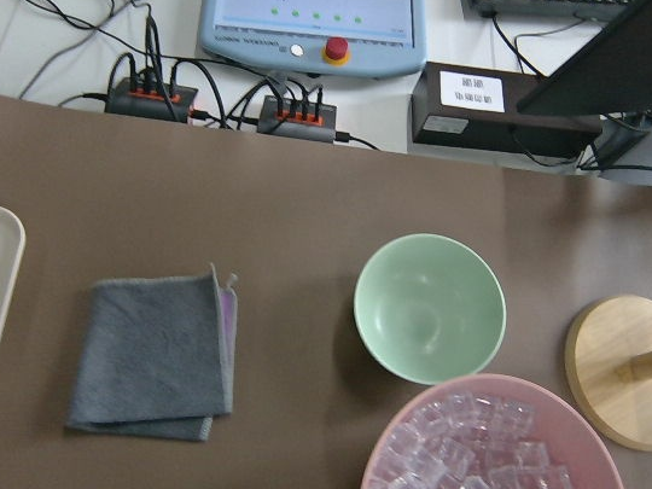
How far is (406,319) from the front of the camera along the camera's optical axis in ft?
1.75

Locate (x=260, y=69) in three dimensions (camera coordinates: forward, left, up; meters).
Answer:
(0.715, 0.084, 0.224)

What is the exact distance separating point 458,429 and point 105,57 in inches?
24.56

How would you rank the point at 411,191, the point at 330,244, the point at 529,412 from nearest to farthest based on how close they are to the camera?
1. the point at 529,412
2. the point at 330,244
3. the point at 411,191

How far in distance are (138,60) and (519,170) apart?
1.645ft

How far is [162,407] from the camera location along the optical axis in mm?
466

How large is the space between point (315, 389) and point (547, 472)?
0.20 m

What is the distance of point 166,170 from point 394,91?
33.1 cm

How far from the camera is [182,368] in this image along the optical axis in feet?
1.58

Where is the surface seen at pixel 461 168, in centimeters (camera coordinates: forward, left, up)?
(61.3, -15.1, 8.5)

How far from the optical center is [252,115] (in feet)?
2.32

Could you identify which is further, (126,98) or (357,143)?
(357,143)

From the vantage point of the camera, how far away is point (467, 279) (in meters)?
0.52

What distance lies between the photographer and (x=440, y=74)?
663 mm

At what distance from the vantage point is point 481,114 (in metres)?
0.65

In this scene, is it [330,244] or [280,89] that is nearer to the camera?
[330,244]

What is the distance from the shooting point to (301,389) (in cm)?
49.7

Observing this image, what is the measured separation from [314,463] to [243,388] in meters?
0.09

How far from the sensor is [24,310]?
49.5 centimetres

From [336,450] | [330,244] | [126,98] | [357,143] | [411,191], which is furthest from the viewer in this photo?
[357,143]

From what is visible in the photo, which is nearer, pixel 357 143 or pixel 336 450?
pixel 336 450

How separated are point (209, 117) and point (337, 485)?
43.8 centimetres

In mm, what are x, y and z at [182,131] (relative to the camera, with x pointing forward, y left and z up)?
(590, 150, 119)
